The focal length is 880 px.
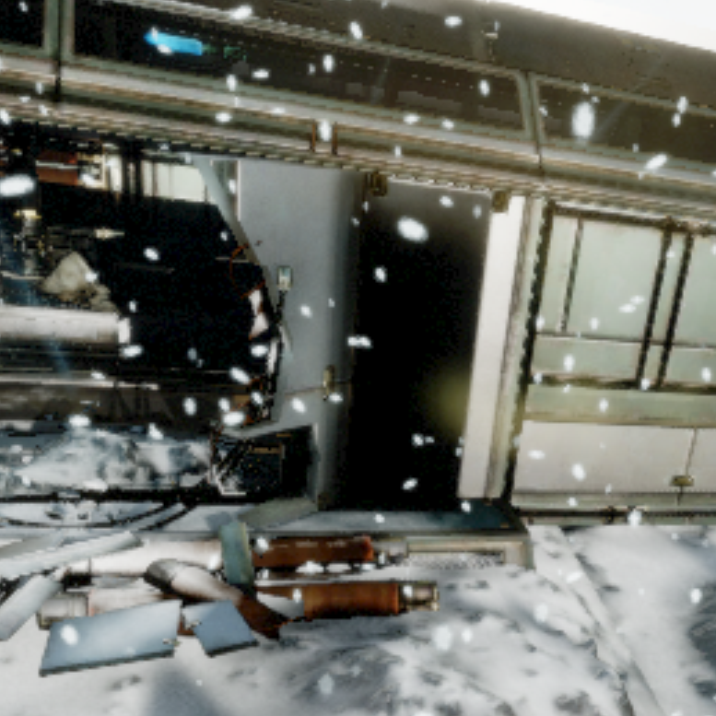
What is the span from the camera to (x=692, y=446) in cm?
826

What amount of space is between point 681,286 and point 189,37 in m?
7.87

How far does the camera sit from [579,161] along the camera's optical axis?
26.2ft

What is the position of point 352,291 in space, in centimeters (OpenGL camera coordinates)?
(2, 47, -740)

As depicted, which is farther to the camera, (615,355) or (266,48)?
(266,48)

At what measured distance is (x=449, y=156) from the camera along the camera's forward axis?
7.70 metres

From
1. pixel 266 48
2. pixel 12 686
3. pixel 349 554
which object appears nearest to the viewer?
pixel 12 686

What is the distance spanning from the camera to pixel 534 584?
6.98m

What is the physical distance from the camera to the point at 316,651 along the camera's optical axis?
5.80 m

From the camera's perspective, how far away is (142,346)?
44.6 feet

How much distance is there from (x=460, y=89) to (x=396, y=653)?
33.3 feet

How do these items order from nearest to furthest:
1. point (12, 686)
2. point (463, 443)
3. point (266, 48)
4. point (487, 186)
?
point (12, 686)
point (487, 186)
point (463, 443)
point (266, 48)

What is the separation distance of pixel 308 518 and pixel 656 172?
4.36 meters

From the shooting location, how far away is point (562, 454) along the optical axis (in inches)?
317

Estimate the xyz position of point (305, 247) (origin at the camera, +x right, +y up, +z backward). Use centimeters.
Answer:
(-31, 74, -692)

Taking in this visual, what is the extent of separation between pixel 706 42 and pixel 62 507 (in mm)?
8468

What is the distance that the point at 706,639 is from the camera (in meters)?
6.56

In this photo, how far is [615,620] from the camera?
696cm

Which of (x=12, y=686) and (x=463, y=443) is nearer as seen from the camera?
(x=12, y=686)

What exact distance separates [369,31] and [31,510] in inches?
204

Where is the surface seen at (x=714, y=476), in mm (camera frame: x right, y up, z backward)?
(3579, -1141, -8398)

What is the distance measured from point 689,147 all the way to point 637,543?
8.86 m

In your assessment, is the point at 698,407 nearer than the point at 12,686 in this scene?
No
